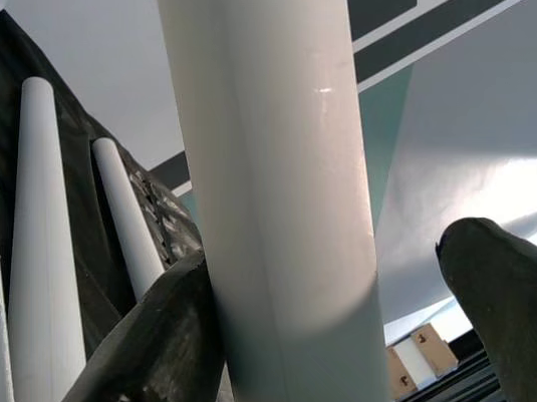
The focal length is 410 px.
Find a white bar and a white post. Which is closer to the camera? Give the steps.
White bar: at (45, 326), depth ≈ 21.5 cm
White post: at (257, 35), depth ≈ 6.5 cm
Compare the depths: 6.5 < 21.5
Answer: white post
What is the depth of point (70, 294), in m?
0.235
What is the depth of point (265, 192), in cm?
6.9
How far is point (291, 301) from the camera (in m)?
0.072
